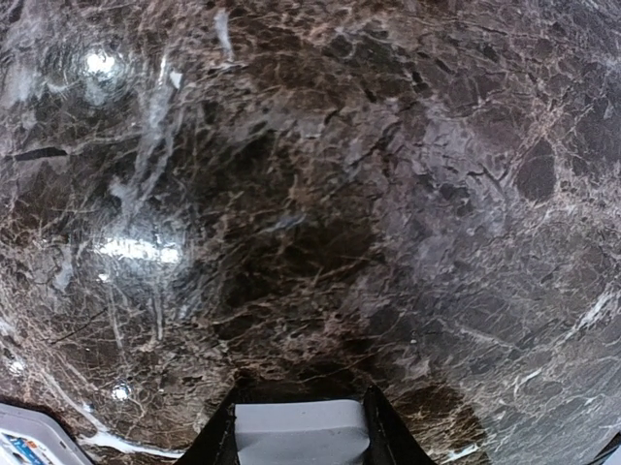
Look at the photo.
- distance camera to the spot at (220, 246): 74 millimeters
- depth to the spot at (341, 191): 71 millimeters
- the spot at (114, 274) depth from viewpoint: 75 millimeters
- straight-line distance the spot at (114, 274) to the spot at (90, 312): 17 millimeters
